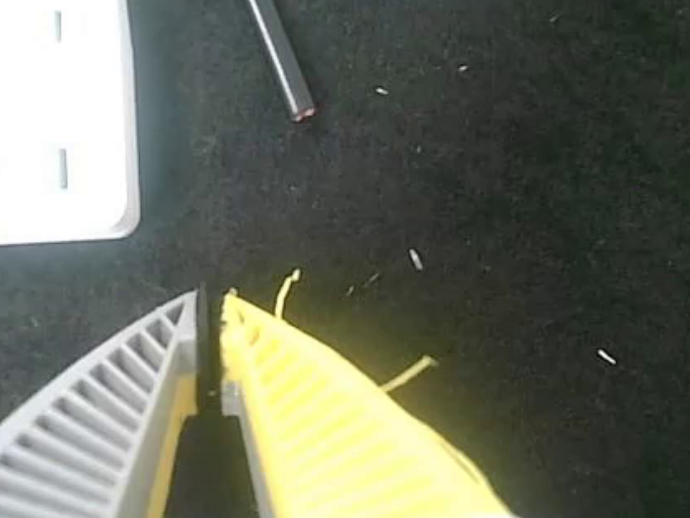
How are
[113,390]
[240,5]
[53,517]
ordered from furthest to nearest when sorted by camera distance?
1. [240,5]
2. [113,390]
3. [53,517]

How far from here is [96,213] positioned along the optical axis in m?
0.11

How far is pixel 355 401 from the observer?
0.10 m

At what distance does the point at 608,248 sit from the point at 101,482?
0.321 ft

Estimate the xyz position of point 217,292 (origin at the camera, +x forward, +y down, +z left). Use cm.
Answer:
(13.3, 0.6, 2.3)

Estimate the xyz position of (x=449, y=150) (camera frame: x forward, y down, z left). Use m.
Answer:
(0.139, -0.020, -0.019)

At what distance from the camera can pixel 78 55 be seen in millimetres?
113

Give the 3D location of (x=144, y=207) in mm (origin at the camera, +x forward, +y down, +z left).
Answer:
(131, -9, 36)

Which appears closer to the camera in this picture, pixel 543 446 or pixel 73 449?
pixel 73 449

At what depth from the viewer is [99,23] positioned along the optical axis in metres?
0.11

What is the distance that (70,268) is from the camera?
0.13m

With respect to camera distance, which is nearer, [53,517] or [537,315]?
[53,517]

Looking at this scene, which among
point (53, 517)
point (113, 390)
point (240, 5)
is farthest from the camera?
point (240, 5)

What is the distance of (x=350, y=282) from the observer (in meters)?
0.14

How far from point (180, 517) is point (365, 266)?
5.4 cm

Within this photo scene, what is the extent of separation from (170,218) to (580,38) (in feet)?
0.27

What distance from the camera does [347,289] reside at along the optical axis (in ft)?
0.45

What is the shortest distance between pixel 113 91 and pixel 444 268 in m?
0.07

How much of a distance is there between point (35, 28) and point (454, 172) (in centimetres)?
7.6

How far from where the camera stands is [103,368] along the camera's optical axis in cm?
10.6

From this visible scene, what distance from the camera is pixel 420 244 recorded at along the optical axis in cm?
13.7

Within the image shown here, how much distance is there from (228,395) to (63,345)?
0.107ft

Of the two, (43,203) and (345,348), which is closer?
(43,203)
